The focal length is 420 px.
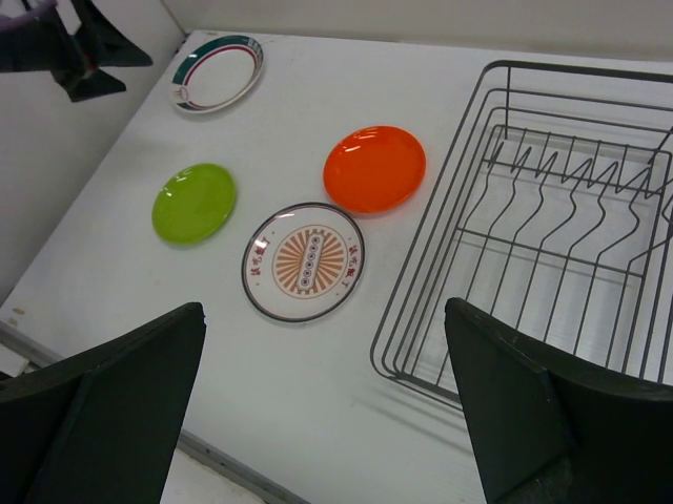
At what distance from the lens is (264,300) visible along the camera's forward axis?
0.577m

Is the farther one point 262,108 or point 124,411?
point 262,108

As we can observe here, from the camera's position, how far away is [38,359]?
2.086ft

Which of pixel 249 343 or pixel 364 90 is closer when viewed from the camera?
pixel 249 343

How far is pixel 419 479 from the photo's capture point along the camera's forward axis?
44.0cm

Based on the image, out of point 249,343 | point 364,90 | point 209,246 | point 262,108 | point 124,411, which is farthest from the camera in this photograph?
point 262,108

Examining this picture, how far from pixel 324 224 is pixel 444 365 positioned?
0.256 metres

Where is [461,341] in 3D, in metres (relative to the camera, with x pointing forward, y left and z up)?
(0.129, -0.038, -0.027)

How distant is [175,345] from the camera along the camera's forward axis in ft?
0.400

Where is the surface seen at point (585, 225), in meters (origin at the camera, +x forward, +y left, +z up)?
(0.502, -0.300, 0.036)

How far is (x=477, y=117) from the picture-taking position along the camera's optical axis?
23.91 inches

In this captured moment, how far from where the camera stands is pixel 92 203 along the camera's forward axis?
2.482 ft

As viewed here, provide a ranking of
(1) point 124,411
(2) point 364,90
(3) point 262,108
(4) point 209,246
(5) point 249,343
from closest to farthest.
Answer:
(1) point 124,411, (5) point 249,343, (4) point 209,246, (2) point 364,90, (3) point 262,108

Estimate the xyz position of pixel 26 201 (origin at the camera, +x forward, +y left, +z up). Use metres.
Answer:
(0.742, 0.563, 0.098)

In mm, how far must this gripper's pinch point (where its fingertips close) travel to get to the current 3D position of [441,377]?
371

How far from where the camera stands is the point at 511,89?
561 millimetres

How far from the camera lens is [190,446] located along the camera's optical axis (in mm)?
520

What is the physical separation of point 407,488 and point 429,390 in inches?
4.27

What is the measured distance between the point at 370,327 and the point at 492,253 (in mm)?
178

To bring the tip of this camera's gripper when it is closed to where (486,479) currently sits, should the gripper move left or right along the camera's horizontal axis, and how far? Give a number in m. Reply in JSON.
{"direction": "right", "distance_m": 0.044}

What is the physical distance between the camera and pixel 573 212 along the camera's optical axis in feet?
1.675

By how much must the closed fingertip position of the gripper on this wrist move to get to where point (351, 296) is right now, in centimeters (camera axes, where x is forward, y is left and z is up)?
(39.7, -2.2, -3.5)

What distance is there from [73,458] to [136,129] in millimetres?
862

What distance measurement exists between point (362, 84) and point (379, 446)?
1.821 feet

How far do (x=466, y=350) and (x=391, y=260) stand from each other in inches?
16.93

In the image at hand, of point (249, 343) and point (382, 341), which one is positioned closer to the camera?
point (382, 341)

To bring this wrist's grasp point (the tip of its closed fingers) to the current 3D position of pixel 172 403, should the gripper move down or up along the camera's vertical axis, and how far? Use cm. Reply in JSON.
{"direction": "down", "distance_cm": 2.4}
